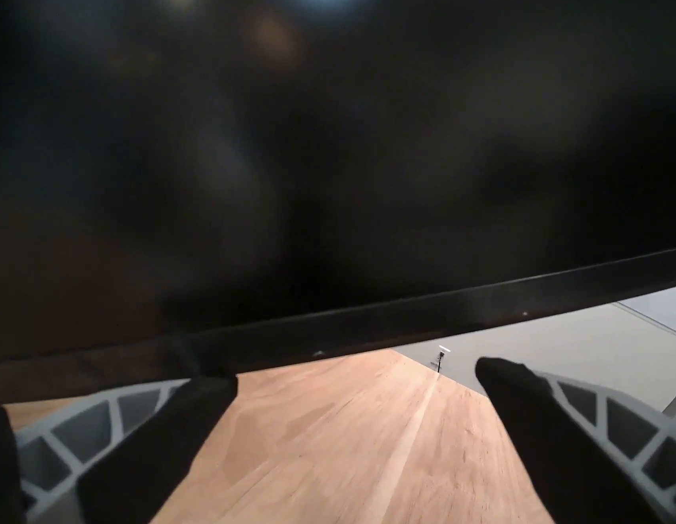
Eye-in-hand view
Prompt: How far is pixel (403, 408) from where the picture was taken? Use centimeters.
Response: 38.1cm or so.

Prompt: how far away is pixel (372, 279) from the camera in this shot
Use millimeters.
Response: I'd estimate 100mm.

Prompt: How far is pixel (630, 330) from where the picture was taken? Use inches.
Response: Pixel (630, 330) sits about 79.8in away.

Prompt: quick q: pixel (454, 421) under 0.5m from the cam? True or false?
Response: true

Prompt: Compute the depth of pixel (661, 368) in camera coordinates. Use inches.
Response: Estimated at 76.4in.

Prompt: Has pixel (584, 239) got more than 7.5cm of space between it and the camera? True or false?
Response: true

